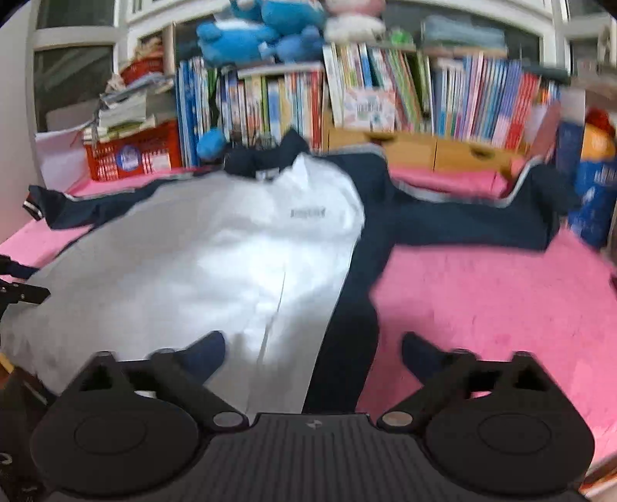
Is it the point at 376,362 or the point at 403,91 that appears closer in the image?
the point at 376,362

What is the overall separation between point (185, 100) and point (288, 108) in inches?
10.00

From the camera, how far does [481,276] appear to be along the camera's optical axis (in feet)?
0.830

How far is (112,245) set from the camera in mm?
273

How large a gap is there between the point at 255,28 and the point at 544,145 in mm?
668

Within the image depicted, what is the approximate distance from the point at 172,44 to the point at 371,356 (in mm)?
774

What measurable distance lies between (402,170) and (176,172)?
0.523 m

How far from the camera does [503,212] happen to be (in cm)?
34.3

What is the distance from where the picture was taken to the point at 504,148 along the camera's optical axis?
53.0 centimetres

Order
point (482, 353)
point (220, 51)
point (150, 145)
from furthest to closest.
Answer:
1. point (150, 145)
2. point (220, 51)
3. point (482, 353)

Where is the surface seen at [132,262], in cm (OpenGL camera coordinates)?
(-18.7, 0.5, -25.5)

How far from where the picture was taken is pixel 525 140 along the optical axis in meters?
0.491

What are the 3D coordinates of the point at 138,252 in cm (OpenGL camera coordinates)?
(-18.9, 1.6, -26.9)

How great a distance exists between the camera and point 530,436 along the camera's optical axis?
3.9 cm

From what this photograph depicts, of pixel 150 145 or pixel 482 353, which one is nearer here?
pixel 482 353

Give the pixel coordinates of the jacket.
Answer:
(216, 247)

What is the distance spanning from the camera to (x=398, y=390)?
15.6 cm

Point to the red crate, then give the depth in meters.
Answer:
(135, 158), 0.629 meters

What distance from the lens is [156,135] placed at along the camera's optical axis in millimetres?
591

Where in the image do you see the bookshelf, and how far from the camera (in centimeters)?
(386, 89), 51.1 centimeters
